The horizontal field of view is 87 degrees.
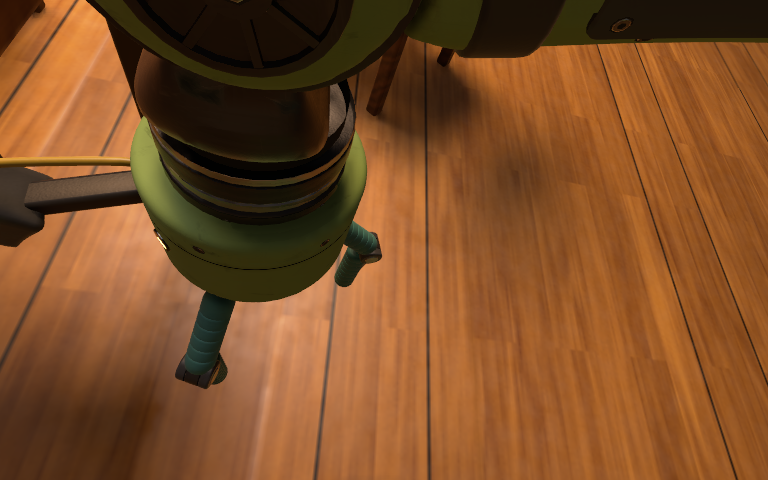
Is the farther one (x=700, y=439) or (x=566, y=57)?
(x=566, y=57)

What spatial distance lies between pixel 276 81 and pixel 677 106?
95.94 inches

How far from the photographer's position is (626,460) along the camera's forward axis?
1069 millimetres

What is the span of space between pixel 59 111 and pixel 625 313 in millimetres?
1756

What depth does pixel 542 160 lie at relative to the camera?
1520 mm

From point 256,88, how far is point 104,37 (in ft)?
5.06

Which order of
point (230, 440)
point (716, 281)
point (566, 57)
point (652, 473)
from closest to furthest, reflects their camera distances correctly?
point (230, 440) < point (652, 473) < point (716, 281) < point (566, 57)

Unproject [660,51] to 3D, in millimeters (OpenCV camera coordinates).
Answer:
(1476, -1007, 2166)

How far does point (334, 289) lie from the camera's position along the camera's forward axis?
1070mm

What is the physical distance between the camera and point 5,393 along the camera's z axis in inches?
31.24

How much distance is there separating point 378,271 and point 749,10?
1.06 metres

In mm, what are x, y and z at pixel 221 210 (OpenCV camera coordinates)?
(-51, -9, 127)

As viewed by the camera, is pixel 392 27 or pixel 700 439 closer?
pixel 392 27

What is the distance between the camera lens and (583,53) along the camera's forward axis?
194.8cm

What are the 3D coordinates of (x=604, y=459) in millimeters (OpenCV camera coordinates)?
(573, 570, 1054)

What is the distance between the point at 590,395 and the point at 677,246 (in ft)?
2.47

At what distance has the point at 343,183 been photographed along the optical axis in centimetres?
15.1

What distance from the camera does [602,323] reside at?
1.25 m

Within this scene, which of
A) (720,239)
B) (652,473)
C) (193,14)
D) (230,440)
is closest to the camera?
(193,14)

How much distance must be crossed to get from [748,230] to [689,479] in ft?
3.65

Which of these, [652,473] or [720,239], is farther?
[720,239]

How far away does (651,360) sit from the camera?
4.055ft

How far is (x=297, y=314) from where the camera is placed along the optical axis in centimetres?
101.5
